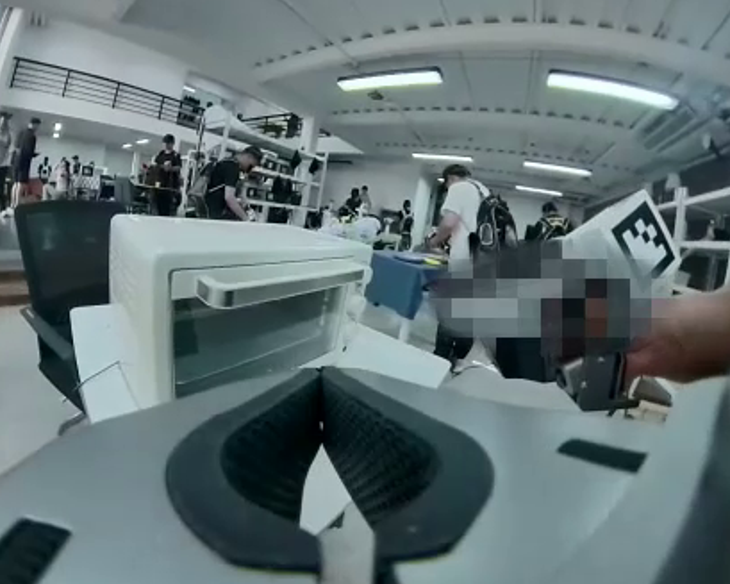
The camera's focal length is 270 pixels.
the point at x=222, y=302 vs the point at x=439, y=11, which is further away
The point at x=439, y=11.
4.1 metres: is the point at x=420, y=272 farther than that from the camera? Return a boolean.
False
What depth would a depth sensor at the camera report for the point at x=268, y=27?
1.81 metres.
Check which of the point at x=452, y=45 and the point at x=368, y=61 is farther from the camera.
The point at x=368, y=61.
Say the depth of the point at x=225, y=8.
1.42 metres.
